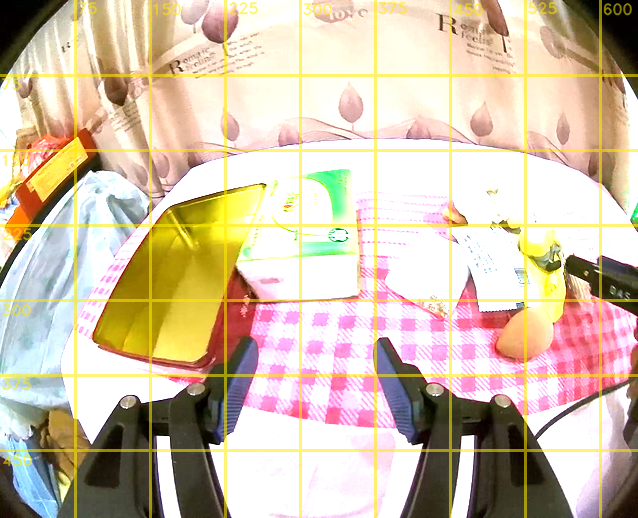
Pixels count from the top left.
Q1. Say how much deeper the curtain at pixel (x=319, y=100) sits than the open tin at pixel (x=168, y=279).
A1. 11.3 cm

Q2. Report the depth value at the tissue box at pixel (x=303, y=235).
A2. 20.7 cm

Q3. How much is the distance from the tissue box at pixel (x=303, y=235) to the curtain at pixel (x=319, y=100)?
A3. 38.9 cm

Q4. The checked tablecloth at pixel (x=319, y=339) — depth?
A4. 21.3 cm

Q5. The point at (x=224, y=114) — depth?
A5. 46.3 cm

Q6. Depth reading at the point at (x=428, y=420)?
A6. 6.3 cm

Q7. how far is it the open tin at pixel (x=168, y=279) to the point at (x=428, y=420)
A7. 34.2 cm

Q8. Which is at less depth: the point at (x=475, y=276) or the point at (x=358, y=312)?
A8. the point at (x=475, y=276)

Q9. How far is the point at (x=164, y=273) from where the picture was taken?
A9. 31.0 cm

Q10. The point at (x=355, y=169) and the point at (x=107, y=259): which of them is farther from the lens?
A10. the point at (x=107, y=259)

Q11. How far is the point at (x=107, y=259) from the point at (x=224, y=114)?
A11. 60.4 cm

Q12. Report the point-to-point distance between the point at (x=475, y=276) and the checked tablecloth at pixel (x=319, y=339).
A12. 14.8 cm

